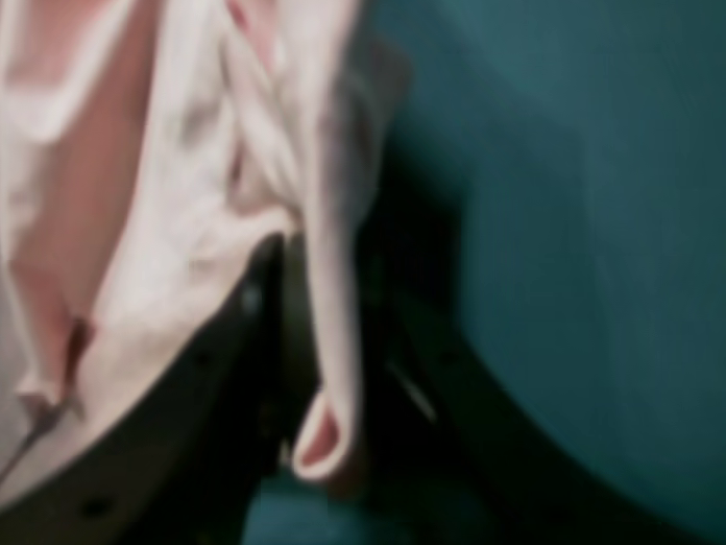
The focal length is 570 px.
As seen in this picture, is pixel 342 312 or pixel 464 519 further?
pixel 342 312

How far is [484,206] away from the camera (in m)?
0.121

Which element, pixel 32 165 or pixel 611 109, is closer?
pixel 611 109

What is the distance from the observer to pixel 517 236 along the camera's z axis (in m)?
0.116

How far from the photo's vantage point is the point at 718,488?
0.094 metres

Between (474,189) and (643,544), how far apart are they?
3.18 inches

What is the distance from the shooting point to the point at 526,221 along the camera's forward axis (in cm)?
11.5

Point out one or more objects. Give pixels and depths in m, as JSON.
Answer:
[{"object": "T-shirt", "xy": [98, 183], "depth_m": 0.183}]

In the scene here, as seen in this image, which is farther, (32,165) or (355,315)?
(32,165)

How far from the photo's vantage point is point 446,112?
4.95 inches

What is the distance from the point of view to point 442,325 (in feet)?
0.300

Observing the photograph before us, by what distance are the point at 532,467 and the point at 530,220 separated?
61 mm

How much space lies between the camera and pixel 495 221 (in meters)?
0.119

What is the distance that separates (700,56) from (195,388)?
91 mm

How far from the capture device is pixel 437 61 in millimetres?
127

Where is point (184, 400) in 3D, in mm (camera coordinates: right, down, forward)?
(-23, 16, 71)

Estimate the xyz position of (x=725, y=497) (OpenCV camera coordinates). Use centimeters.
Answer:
(5.8, 3.6, 9.3)
